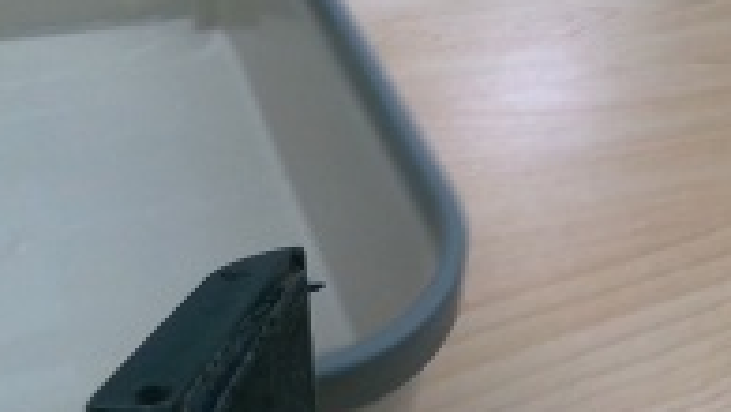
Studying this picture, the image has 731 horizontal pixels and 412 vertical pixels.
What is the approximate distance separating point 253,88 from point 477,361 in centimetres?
15.3

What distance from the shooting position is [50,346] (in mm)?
254

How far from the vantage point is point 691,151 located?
1.086ft

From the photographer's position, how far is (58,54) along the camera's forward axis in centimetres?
36.0

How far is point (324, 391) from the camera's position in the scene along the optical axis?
0.475ft

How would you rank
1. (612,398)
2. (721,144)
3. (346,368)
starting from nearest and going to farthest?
(346,368) → (612,398) → (721,144)

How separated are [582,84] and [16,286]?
0.24 meters

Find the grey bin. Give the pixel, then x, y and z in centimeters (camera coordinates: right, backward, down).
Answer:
(391,144), at (0.7, -19.2, -1.4)

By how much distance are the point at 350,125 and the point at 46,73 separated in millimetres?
181

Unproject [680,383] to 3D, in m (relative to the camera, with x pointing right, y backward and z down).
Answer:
(0.100, -0.245, 0.057)

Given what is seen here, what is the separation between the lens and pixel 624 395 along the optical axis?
243 mm

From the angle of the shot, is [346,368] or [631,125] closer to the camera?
[346,368]

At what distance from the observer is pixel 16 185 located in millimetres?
303

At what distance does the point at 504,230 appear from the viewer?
11.55 inches

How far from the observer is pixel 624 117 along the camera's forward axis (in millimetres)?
346

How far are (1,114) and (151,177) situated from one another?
0.07 meters

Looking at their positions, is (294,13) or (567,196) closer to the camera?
(294,13)

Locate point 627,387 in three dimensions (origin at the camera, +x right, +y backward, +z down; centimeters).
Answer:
(8.3, -24.4, 5.7)
